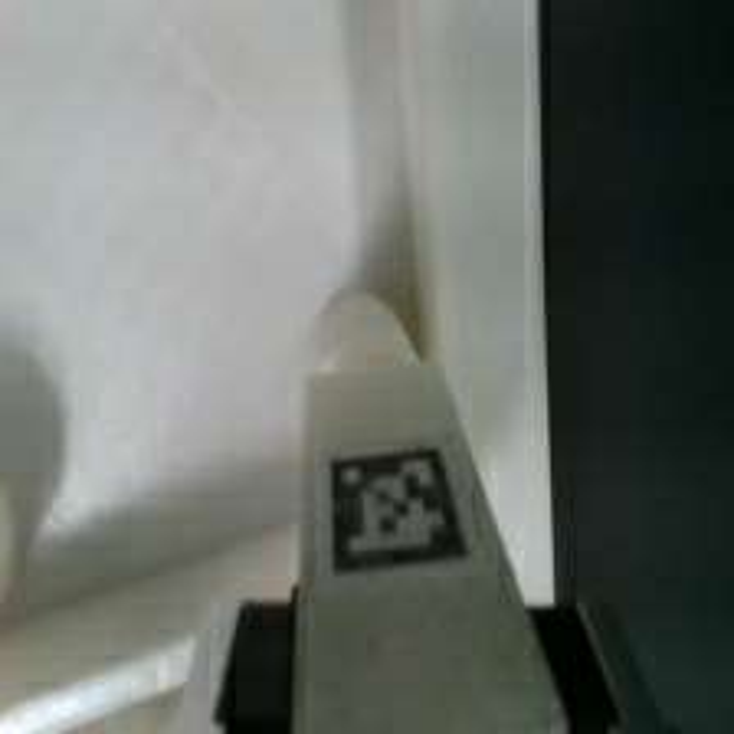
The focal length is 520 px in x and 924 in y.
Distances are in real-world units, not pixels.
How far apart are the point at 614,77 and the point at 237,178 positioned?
10.8 centimetres

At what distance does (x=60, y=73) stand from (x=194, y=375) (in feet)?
0.173

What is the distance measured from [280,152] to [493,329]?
6.2 cm

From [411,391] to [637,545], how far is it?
11.6 centimetres

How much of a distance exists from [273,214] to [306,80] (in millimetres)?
22

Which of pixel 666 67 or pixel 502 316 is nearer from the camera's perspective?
pixel 502 316

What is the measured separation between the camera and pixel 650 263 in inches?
6.36

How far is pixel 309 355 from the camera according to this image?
14.8cm

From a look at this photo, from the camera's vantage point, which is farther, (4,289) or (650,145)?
(650,145)

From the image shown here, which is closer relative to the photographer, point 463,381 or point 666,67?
point 463,381

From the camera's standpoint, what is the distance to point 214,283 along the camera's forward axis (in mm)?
141

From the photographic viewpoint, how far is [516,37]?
0.116m

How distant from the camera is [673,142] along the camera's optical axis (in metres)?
0.156

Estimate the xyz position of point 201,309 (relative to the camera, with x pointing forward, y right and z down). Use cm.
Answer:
(14.2, -4.7, -0.8)

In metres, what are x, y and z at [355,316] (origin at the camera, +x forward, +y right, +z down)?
(0.143, -0.005, -0.007)

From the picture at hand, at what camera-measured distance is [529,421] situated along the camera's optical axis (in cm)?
13.2

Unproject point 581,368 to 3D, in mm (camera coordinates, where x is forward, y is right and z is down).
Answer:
(164, 66, 1)

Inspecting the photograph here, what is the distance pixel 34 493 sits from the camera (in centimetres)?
14.3

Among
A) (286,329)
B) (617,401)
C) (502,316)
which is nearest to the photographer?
(502,316)

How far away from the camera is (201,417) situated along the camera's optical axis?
0.147m

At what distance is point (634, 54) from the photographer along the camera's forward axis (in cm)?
15.0

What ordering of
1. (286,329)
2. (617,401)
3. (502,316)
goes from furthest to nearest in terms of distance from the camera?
(617,401)
(286,329)
(502,316)

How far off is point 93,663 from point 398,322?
9.3cm
